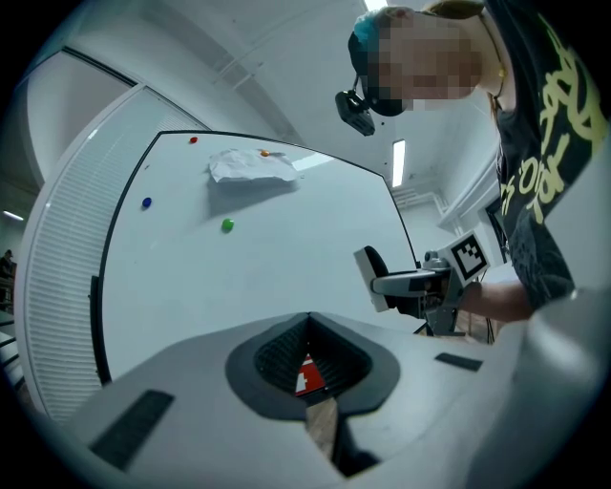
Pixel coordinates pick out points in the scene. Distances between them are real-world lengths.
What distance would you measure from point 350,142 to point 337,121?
44.2 cm

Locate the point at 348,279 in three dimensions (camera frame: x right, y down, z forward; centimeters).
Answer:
(13.5, 11.3, 43.0)

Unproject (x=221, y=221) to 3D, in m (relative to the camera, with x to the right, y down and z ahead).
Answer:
(-0.216, -0.057, 0.342)

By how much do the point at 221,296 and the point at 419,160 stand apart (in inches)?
138.38

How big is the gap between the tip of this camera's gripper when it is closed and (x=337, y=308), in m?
0.311

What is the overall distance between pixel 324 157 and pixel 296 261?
1.734ft

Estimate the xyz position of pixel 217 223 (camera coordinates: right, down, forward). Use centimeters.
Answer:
(-22.5, -4.8, 33.5)

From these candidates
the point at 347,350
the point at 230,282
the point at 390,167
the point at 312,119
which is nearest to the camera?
the point at 347,350

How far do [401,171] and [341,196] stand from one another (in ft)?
7.063

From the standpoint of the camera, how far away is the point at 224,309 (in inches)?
10.90

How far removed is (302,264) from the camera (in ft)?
1.281

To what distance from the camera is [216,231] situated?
1.077 feet

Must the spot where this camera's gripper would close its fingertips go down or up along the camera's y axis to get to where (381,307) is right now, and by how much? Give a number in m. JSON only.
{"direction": "down", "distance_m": 0.053}

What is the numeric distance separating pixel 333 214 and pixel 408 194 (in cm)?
316.9

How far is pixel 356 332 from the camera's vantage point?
0.074m

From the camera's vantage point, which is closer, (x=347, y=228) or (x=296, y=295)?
(x=296, y=295)

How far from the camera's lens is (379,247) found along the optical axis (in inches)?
20.99

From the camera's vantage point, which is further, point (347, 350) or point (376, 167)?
point (376, 167)

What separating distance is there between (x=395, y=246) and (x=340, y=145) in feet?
7.083

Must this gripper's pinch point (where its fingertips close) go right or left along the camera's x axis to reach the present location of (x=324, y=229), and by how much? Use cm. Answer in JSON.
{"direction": "right", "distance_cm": 5.3}

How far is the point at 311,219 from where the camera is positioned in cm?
45.9

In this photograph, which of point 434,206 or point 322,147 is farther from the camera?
point 434,206

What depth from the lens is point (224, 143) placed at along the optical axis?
429 millimetres

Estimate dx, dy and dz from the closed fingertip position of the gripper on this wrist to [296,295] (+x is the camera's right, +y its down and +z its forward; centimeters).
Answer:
(-3.0, 8.0, 24.3)

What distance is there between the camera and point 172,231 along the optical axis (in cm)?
28.1

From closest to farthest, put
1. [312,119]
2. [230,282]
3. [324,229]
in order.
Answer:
[230,282]
[324,229]
[312,119]

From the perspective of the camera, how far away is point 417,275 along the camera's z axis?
18.0 cm
